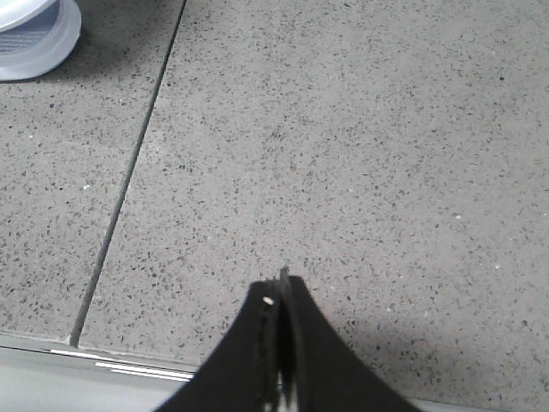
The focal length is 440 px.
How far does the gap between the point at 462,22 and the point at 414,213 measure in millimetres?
174

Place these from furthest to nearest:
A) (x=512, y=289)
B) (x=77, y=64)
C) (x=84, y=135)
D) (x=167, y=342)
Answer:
(x=77, y=64) → (x=84, y=135) → (x=512, y=289) → (x=167, y=342)

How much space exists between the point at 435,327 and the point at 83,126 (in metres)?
0.244

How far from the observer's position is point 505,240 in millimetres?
262

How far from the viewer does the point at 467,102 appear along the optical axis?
0.306 meters

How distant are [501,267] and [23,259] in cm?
26.9

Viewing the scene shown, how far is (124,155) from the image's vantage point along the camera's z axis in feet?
0.906

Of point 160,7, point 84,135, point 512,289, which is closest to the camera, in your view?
point 512,289

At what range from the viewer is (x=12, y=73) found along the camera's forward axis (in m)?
0.291

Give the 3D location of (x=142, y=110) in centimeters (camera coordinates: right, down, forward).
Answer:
(-8.8, -6.4, 29.1)

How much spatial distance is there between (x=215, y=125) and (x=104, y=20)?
0.127 metres

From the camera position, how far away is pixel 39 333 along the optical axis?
0.751ft

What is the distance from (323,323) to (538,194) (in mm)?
244

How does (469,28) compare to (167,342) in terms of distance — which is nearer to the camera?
(167,342)

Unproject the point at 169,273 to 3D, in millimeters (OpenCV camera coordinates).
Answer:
(-58, 37, 245)

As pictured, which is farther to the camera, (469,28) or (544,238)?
(469,28)

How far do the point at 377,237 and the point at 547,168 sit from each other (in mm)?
125

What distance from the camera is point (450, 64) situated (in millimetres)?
320

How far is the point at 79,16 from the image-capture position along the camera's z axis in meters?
0.306

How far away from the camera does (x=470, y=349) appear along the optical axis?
0.770 feet

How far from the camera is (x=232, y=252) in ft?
0.826

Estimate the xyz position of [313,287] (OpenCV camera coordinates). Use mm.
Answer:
(21, 45, 245)

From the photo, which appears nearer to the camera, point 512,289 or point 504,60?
point 512,289
